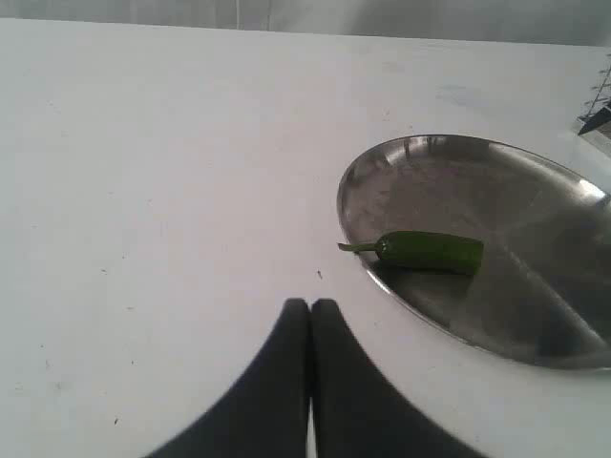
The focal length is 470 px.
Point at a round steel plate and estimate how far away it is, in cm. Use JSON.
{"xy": [535, 211], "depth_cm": 40.8}
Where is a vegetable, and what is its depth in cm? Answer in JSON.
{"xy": [429, 250], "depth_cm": 32.4}
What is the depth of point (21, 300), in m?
0.27
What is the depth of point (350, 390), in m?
0.08
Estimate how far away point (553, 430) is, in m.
0.25
